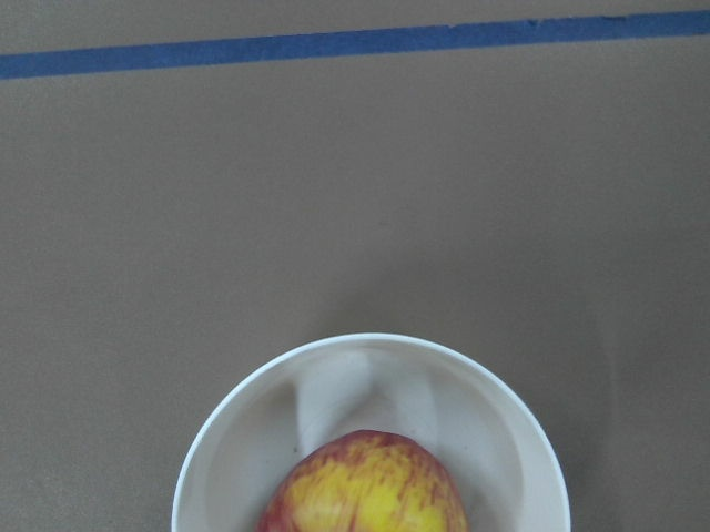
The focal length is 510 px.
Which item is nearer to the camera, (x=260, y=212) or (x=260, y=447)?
(x=260, y=447)

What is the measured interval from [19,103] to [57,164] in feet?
0.097

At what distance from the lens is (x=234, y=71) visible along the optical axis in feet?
0.673

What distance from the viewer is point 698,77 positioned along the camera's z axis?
0.659 feet

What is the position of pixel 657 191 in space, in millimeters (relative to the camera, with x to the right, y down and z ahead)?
(118, -30, 201)

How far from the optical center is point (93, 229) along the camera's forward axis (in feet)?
0.677

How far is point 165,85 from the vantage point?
0.206 m

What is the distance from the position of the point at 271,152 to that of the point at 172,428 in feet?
0.385

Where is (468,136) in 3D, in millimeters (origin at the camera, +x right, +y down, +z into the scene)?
(45, -52, 203)

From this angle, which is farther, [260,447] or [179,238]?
[179,238]

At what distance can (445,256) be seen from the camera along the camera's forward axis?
20.3 cm

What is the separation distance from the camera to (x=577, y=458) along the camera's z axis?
200 millimetres

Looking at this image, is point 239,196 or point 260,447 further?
point 239,196

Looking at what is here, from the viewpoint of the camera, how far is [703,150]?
20.1cm

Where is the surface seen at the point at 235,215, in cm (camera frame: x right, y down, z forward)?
(-4.8, -2.1, 20.5)

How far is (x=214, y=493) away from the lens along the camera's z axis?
17.1 cm

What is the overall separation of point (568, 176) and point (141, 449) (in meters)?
0.201

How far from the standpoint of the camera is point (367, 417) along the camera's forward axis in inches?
7.60

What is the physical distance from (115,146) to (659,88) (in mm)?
216

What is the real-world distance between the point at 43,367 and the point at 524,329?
192mm

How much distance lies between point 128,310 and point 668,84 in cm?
23.2
